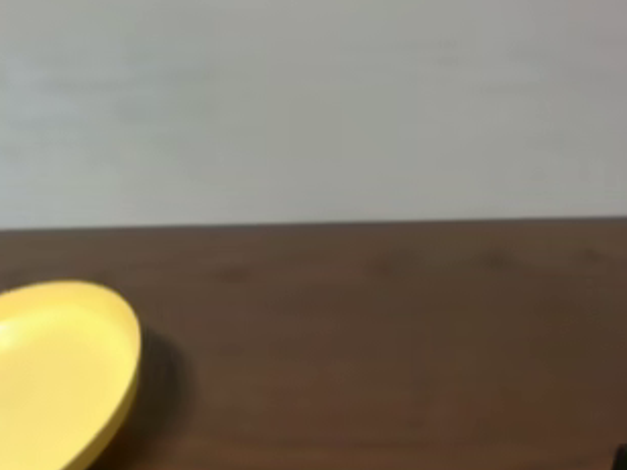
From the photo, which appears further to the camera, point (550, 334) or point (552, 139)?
point (552, 139)

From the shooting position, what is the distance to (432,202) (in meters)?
0.627

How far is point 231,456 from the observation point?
0.354 m

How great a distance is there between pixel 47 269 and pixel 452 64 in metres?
0.395

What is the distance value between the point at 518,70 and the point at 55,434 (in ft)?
1.507

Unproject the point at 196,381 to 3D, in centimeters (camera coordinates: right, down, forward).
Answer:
(-7.6, 9.4, 41.7)

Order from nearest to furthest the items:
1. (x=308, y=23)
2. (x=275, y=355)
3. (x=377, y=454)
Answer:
(x=377, y=454) < (x=275, y=355) < (x=308, y=23)

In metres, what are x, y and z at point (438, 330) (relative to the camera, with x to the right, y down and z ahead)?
(0.086, 0.067, 0.462)

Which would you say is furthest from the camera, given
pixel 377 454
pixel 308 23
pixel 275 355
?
pixel 308 23

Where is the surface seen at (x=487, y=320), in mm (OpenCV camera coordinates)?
(121, 60, 471)

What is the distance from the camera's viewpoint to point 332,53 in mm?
577

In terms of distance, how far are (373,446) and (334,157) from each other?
1.034 feet

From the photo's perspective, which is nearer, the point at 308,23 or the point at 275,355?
the point at 275,355

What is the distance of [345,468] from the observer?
13.54 inches

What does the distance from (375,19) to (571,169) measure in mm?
219

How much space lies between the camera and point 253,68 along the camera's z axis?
0.584 m

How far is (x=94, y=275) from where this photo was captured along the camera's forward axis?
558 mm

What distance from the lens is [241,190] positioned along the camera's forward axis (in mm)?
631

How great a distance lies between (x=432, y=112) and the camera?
593mm

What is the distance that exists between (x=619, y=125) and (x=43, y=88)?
510 mm

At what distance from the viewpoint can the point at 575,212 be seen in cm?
62.3

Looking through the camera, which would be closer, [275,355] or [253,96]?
[275,355]

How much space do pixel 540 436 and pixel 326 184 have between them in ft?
1.064
